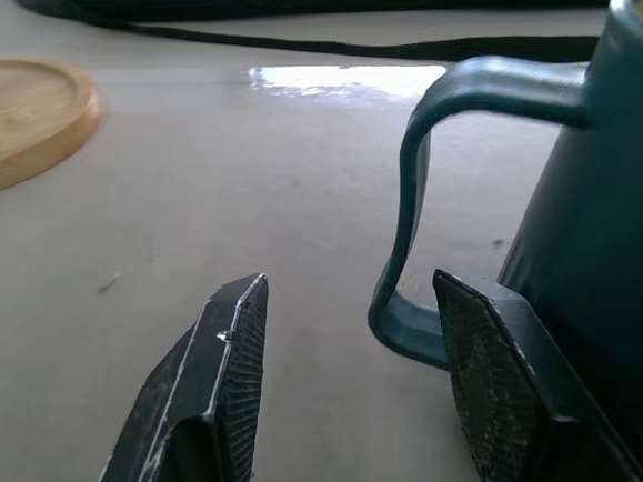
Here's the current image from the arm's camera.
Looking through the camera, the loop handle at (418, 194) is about 8.4 centimeters away.
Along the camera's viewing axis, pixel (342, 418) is 10.6 centimeters out.
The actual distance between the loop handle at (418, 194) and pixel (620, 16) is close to 3.9 centimeters.
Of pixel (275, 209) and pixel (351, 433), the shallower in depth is pixel (351, 433).
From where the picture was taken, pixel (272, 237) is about 16.1 centimeters away.
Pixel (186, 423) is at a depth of 5.7 centimeters.
